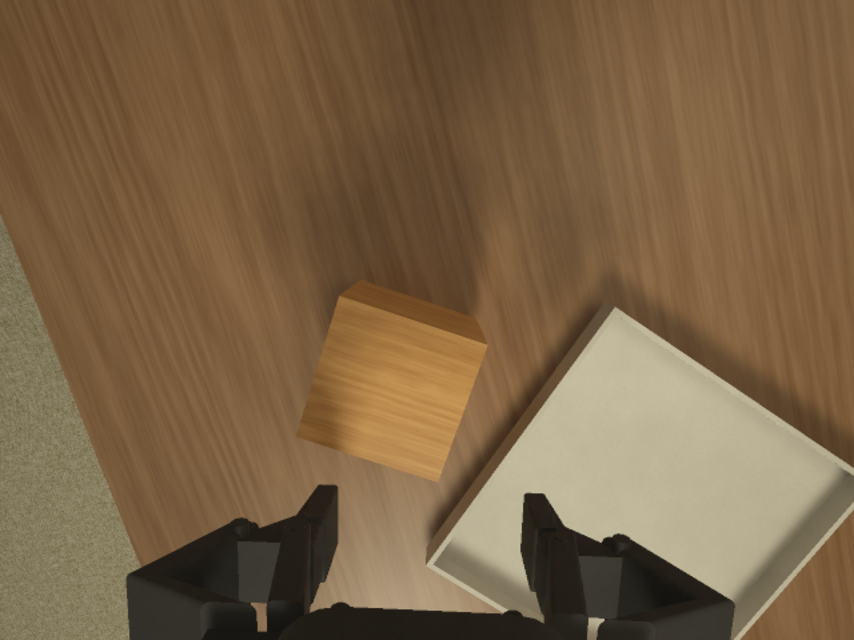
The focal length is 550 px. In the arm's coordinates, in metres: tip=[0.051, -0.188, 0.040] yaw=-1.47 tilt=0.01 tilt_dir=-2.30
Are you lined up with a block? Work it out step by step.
Block: at (392, 380)
Spot straight below the gripper: (431, 448)
Offset right in the image ≈ -0.014 m
Offset up in the image ≈ 0.042 m
Image right, in the arm's axes = (cos(yaw), sin(yaw)) = (cos(-1.47), sin(-1.47)) = (0.101, -0.995)
Image up, in the arm's axes = (-sin(yaw), cos(yaw)) = (0.995, 0.101)
Move = offset right × image right + offset up × image up = -0.014 × (0.101, -0.995) + 0.042 × (0.995, 0.101) = (0.040, 0.018) m
Target = tip + move = (0.051, -0.188) + (0.040, 0.018) = (0.091, -0.170) m
Length of the move = √(0.040² + 0.018²) = 0.044 m
Lined up (within 0.02 m)? 0.044 ≥ 0.02, so no
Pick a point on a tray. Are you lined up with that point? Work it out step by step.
Tray: at (649, 476)
Spot straight below the gripper: (431, 448)
Offset right in the image ≈ 0.088 m
Offset up in the image ≈ -0.007 m
Image right, in the arm's axes = (cos(yaw), sin(yaw)) = (cos(-1.47), sin(-1.47)) = (0.101, -0.995)
Image up, in the arm's axes = (-sin(yaw), cos(yaw)) = (0.995, 0.101)
Move = offset right × image right + offset up × image up = 0.088 × (0.101, -0.995) + (-0.007) × (0.995, 0.101) = (0.002, -0.088) m
Target = tip + move = (0.051, -0.188) + (0.002, -0.088) = (0.053, -0.276) m
Length of the move = √(0.002² + (-0.088)²) = 0.088 m
Lined up (within 0.02 m)? 0.088 ≥ 0.02, so no
